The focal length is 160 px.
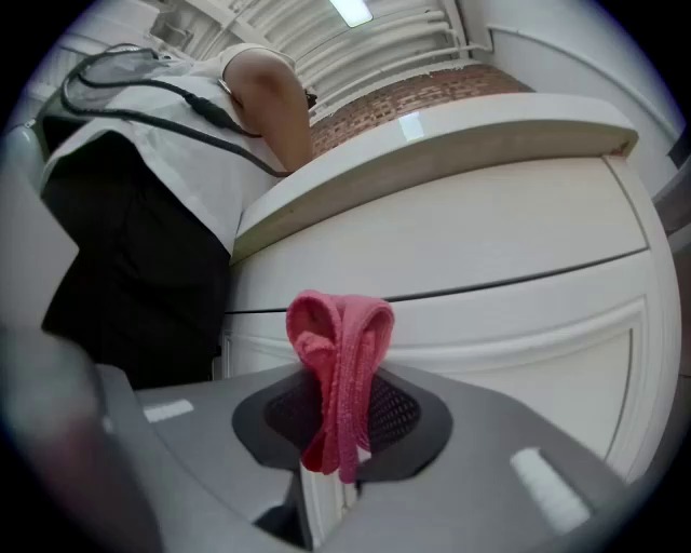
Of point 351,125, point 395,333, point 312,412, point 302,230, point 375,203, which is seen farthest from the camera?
point 351,125

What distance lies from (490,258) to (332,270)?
0.127 meters

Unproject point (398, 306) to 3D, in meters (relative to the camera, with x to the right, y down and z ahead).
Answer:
(0.037, 0.022, 0.113)

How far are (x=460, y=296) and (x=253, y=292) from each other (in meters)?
0.250

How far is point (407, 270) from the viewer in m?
0.115

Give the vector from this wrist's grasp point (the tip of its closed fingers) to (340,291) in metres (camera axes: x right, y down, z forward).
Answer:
(0.001, -0.039, 0.036)

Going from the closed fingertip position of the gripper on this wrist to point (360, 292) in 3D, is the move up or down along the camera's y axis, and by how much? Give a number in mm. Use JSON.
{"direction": "up", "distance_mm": 40}

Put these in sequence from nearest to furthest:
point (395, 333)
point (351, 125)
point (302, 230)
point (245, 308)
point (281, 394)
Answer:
point (281, 394)
point (395, 333)
point (302, 230)
point (245, 308)
point (351, 125)

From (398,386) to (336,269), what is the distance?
0.107 meters

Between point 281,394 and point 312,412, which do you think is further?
point 312,412

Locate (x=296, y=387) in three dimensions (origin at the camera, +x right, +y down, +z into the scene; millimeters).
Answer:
(-25, 55, 69)

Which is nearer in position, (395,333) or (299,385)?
(299,385)

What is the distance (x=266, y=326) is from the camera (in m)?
0.191

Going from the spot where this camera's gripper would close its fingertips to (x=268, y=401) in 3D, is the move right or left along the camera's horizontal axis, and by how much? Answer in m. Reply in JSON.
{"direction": "left", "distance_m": 0.025}

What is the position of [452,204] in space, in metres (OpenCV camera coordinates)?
(0.080, -0.054, 0.106)

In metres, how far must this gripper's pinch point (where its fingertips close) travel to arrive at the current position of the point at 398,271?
0.073

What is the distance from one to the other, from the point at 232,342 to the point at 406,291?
29.2 cm

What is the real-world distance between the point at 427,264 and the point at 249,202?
247 mm

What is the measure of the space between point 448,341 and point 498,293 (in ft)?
0.145

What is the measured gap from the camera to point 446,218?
10.7cm

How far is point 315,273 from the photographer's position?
162 millimetres

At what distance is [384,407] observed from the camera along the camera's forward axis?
0.073 meters

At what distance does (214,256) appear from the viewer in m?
0.174

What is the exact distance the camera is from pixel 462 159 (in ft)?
0.308

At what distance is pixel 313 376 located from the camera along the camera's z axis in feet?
0.274

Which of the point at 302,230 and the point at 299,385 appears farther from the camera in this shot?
the point at 302,230

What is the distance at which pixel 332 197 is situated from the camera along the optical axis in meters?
0.143
